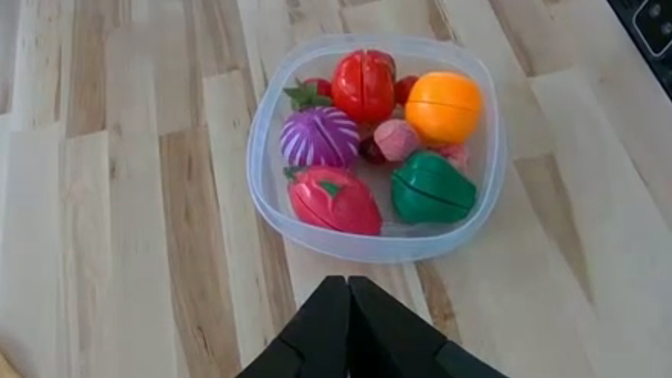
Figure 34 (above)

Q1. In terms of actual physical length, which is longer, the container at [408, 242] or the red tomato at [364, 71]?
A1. the container

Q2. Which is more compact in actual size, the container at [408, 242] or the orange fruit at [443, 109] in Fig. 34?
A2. the orange fruit

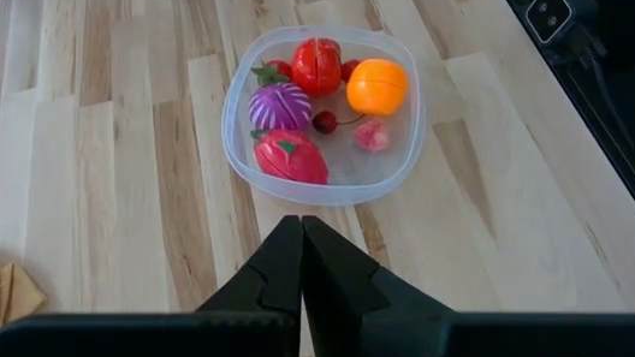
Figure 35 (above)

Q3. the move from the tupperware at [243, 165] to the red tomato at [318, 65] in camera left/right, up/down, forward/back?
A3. right 6.8 cm, up 9.1 cm, back 0.8 cm

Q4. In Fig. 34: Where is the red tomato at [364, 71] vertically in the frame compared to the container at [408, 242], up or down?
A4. up

